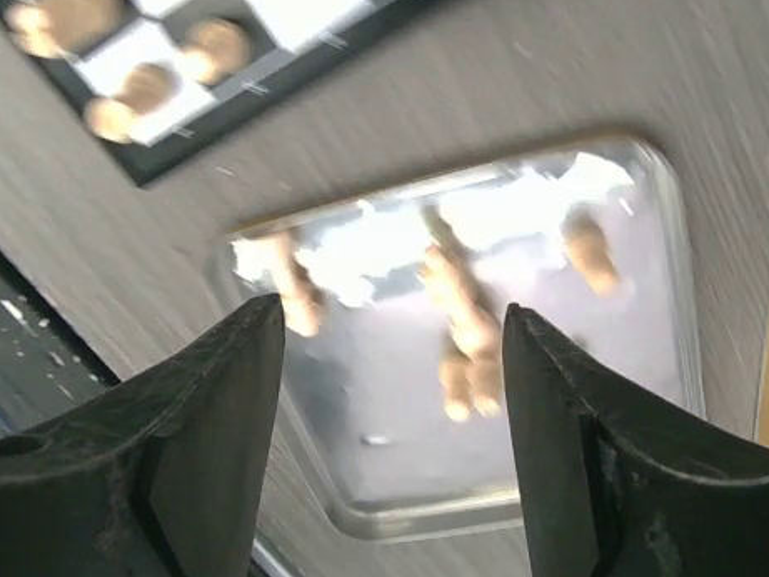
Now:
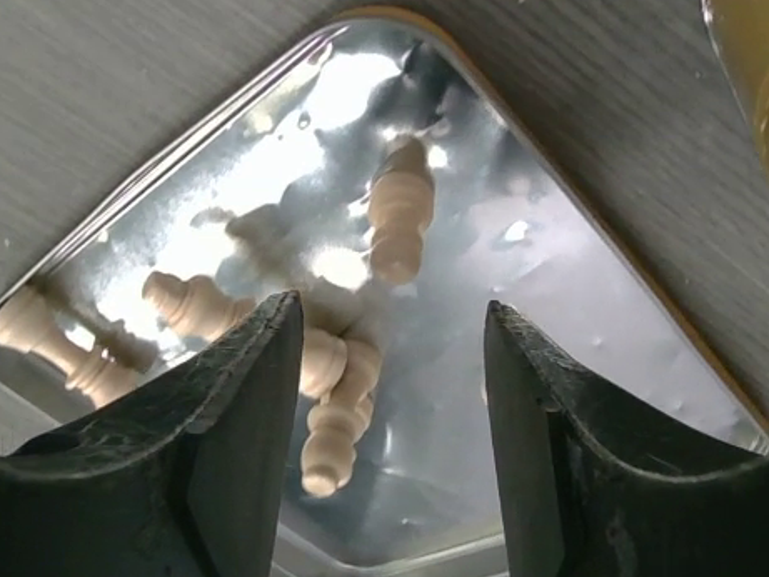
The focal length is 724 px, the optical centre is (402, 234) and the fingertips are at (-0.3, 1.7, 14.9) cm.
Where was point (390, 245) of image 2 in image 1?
[582, 266]
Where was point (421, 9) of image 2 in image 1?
[655, 147]
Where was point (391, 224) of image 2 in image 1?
[584, 254]
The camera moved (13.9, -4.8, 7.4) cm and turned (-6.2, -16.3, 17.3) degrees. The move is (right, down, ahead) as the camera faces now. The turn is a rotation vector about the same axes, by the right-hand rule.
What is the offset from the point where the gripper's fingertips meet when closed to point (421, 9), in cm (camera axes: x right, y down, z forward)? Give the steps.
Match in image 1: (655, 147)
Lens distortion: small
Corrected for the turn = (655, 147) rotated by (6.2, 16.3, -17.3) degrees = (867, -73)
Disparity in x = 867 − 421 = 446 px
Pixels from centre = 867 − 402 = 465 px
Depth = (focal length × move right − pixels from centre × move ahead) / disparity = (724 × 13.9 − 465 × 7.4) / 446 = (10063.6 − 3441) / 446 = 6622.6 / 446 = 14.8 cm
Right of the camera = (x − centre x) × depth / focal length = (421 − 402) × 14.8 / 724 = 0.4 cm
Down from the camera = (y − centre y) × depth / focal length = (9 − 234) × 14.8 / 724 = -4.6 cm
From the fingertips = (right, down, depth) − fingertips = (0.4, -4.6, 14.8) − (-0.3, 1.7, 14.9) = (0.7, -6.3, -0.1) cm
Between the fingers? no
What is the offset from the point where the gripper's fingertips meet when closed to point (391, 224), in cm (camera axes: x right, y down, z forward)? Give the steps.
Match in image 1: (584, 254)
Lens distortion: small
Corrected for the turn = (584, 254) rotated by (6.2, 16.3, -17.3) degrees = (811, 78)
Disparity in x = 811 − 391 = 420 px
Pixels from centre = 811 − 402 = 409 px
Depth = (focal length × move right − pixels from centre × move ahead) / disparity = (724 × 13.9 − 409 × 7.4) / 420 = (10063.6 − 3026.6) / 420 = 7037 / 420 = 16.8 cm
Right of the camera = (x − centre x) × depth / focal length = (391 − 402) × 16.8 / 724 = -0.3 cm
Down from the camera = (y − centre y) × depth / focal length = (224 − 234) × 16.8 / 724 = -0.2 cm
From the fingertips = (right, down, depth) − fingertips = (-0.3, -0.2, 16.8) − (-0.3, 1.7, 14.9) = (0.0, -1.9, 1.9) cm
Between the fingers? no
